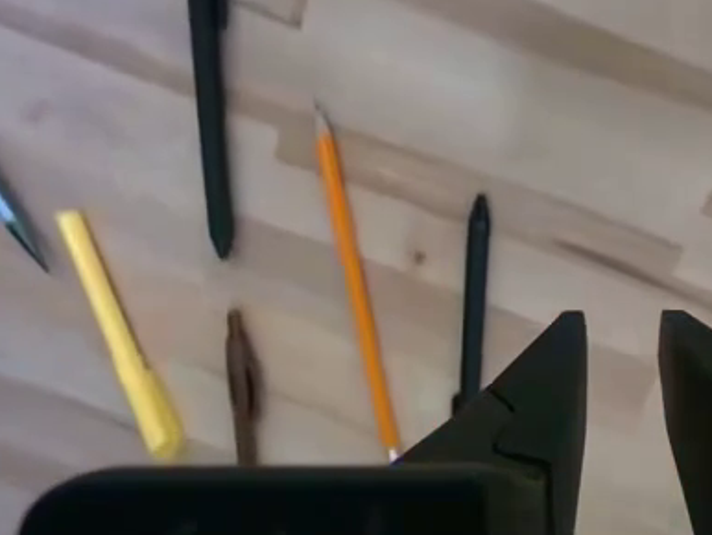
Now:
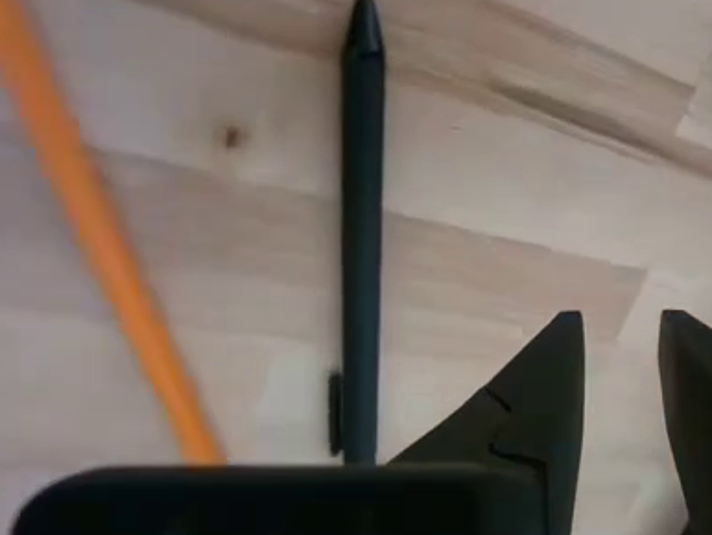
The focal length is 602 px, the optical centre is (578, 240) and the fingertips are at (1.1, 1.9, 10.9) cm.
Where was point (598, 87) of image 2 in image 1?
[620, 245]
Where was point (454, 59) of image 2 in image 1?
[534, 227]
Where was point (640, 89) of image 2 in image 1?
[648, 247]
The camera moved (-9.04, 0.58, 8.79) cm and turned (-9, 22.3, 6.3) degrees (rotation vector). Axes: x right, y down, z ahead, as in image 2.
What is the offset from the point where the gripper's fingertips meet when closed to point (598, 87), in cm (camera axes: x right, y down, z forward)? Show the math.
Match in image 1: (620, 245)
Lens distortion: small
Corrected for the turn = (620, 245) rotated by (9, -22.3, -6.3) degrees = (373, 155)
Disparity in x = 373 − 598 = -225 px
Pixels from centre = 373 − 578 = -205 px
Depth = (focal length × move right − pixels from centre × move ahead) / disparity = (602 × (-9.04) − (-205) × 8.79) / (-225) = (-5442.08 − (-1801.95)) / (-225) = -3640.13 / (-225) = 16.2 cm
Right of the camera = (x − centre x) × depth / focal length = (598 − 578) × 16.2 / 602 = 0.5 cm
Down from the camera = (y − centre y) × depth / focal length = (87 − 240) × 16.2 / 602 = -4.1 cm
Offset = (right, down, depth) − fingertips = (0.5, -4.1, 16.2) − (1.1, 1.9, 10.9) = (-0.6, -6.0, 5.3) cm
Between the fingers? no
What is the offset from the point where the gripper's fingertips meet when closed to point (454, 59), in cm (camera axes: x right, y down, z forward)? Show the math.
Match in image 1: (534, 227)
Lens distortion: small
Corrected for the turn = (534, 227) rotated by (9, -22.3, -6.3) degrees = (268, 143)
Disparity in x = 268 − 454 = -186 px
Pixels from centre = 268 − 578 = -310 px
Depth = (focal length × move right − pixels from centre × move ahead) / disparity = (602 × (-9.04) − (-310) × 8.79) / (-186) = (-5442.08 − (-2724.9)) / (-186) = -2717.18 / (-186) = 14.6 cm
Right of the camera = (x − centre x) × depth / focal length = (454 − 578) × 14.6 / 602 = -3.0 cm
Down from the camera = (y − centre y) × depth / focal length = (59 − 240) × 14.6 / 602 = -4.4 cm
Offset = (right, down, depth) − fingertips = (-3.0, -4.4, 14.6) − (1.1, 1.9, 10.9) = (-4.1, -6.3, 3.7) cm
Between the fingers? no
